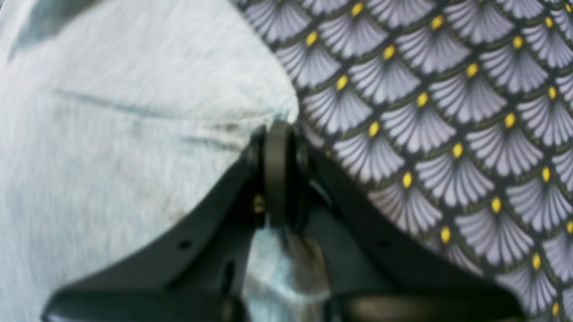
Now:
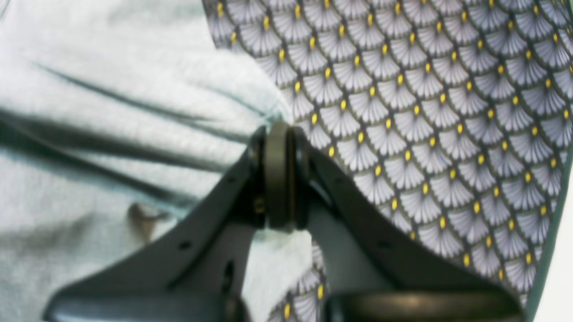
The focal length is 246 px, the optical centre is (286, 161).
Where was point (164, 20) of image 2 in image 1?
[126, 84]
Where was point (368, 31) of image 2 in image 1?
[437, 37]
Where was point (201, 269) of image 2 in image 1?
on the gripper
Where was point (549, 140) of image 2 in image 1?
out of view
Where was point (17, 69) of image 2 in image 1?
out of view
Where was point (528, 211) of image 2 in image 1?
out of view
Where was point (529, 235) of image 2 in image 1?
out of view
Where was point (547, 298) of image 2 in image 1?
out of view
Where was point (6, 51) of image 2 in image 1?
out of view
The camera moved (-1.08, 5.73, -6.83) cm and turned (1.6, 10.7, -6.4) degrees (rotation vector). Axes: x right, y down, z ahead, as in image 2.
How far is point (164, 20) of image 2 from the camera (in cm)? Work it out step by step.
In image 1: (126, 84)
Lens distortion: small
Corrected for the turn = (126, 84) rotated by (-1.6, -10.7, 6.4) degrees = (64, 58)
Disparity in x = 64 - 164 = -100 px
Pixels from centre = 64 - 286 = -222 px
Depth = (focal length * move right - pixels from centre * move ahead) / disparity = (246 * (-1.08) - (-222) * (-6.83)) / (-100) = (-265.68 - 1516.26) / (-100) = -1781.94 / (-100) = 17.8 cm
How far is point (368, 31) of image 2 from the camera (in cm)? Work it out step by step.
In image 1: (437, 37)
Lens distortion: small
Corrected for the turn = (437, 37) rotated by (-1.6, -10.7, 6.4) degrees = (389, 70)
Disparity in y = 70 - 31 = 39 px
Pixels from centre = 70 - 161 = -91 px
Depth = (focal length * move down - pixels from centre * move ahead) / disparity = (246 * 5.73 - (-91) * (-6.83)) / 39 = (1409.58 - 621.53) / 39 = 788.05 / 39 = 20.2 cm
